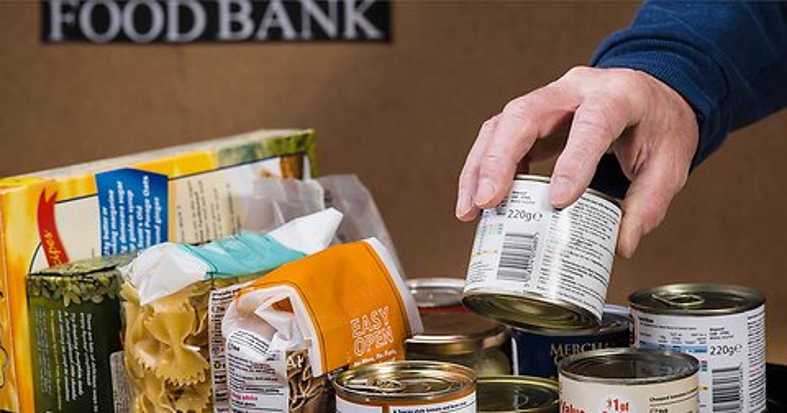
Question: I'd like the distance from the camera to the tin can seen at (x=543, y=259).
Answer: The tin can seen at (x=543, y=259) has a depth from the camera of 999 millimeters.

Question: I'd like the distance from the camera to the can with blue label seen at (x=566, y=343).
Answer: The can with blue label seen at (x=566, y=343) has a depth from the camera of 1100 millimeters.

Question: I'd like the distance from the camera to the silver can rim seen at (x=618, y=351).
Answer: The silver can rim seen at (x=618, y=351) has a depth from the camera of 1033 millimeters.

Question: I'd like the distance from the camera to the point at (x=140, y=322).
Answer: The point at (x=140, y=322) has a depth from the camera of 1079 millimeters.

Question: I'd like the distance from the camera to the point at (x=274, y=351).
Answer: The point at (x=274, y=351) has a depth from the camera of 1025 millimeters.

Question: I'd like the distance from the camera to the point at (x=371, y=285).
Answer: The point at (x=371, y=285) has a depth from the camera of 1097 millimeters.

